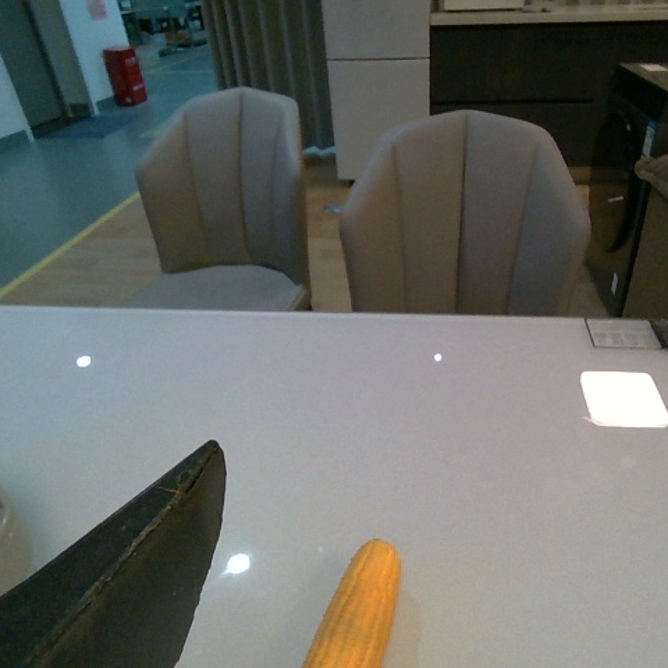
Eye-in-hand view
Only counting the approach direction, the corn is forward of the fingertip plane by 15.5 cm.
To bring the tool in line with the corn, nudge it left.
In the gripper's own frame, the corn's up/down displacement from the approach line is 27.1 cm down.
